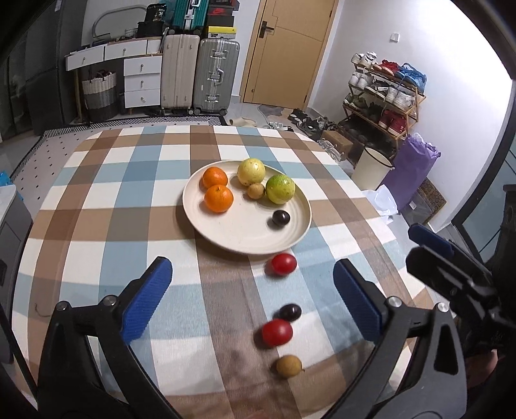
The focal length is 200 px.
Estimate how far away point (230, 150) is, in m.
0.494
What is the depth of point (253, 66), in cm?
233.4
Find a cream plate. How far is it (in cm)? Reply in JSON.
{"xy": [246, 228], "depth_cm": 31.8}
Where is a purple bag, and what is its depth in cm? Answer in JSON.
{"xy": [416, 156], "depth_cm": 106.3}
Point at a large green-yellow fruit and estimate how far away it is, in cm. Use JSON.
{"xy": [251, 169], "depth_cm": 36.3}
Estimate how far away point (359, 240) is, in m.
0.355
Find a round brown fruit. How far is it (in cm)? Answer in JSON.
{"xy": [289, 365], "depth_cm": 15.8}
